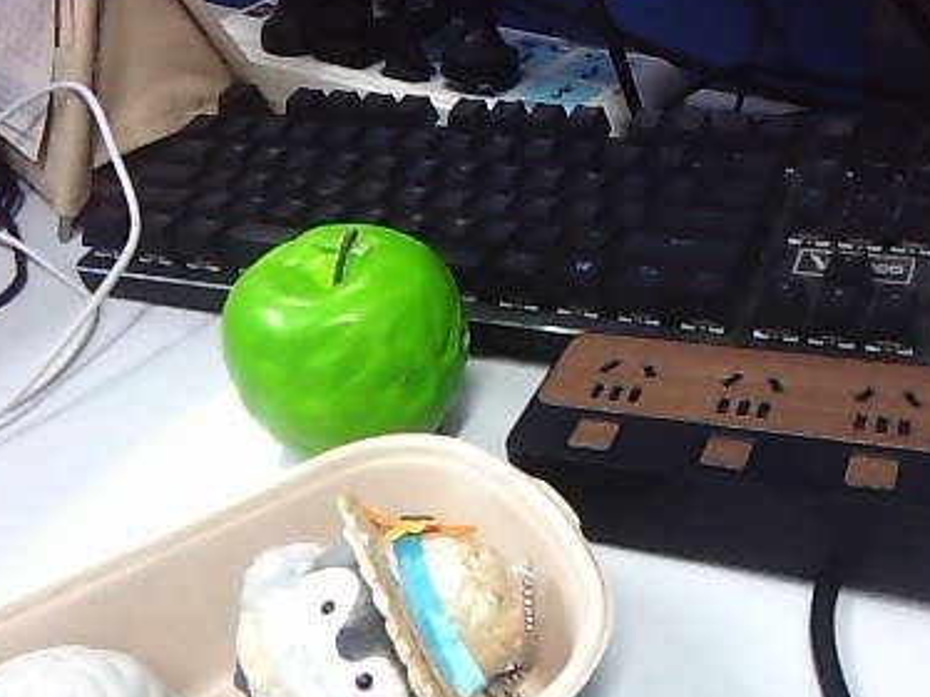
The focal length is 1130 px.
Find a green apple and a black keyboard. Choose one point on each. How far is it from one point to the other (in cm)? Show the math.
Green apple: at (344, 334), depth ≈ 34.9 cm
Black keyboard: at (712, 220), depth ≈ 42.5 cm
Difference across the image ≈ 13.2 cm
Depth difference = 42.5 - 34.9 = 7.6 cm
Total distance = √(difference across the image² + depth difference²) = √(13.2² + 7.6²) = 15.2 cm
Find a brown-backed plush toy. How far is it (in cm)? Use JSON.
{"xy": [381, 643], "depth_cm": 26.4}
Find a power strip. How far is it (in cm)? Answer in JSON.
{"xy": [864, 471], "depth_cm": 32.3}
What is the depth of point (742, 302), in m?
0.40
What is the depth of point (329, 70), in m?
0.58
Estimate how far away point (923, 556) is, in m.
0.32
